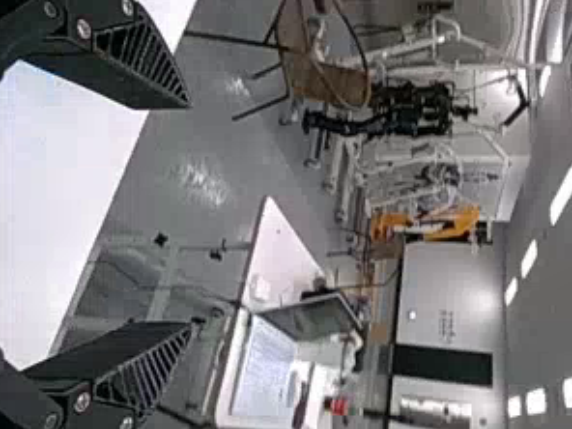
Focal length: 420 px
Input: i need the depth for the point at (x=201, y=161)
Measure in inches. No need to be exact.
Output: 87in
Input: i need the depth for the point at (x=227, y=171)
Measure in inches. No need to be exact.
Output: 96in
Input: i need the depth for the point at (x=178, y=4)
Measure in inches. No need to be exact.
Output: 27in
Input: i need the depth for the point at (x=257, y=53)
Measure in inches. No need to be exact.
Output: 106in
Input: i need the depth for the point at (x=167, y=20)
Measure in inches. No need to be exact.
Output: 26in
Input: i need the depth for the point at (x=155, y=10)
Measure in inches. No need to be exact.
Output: 25in
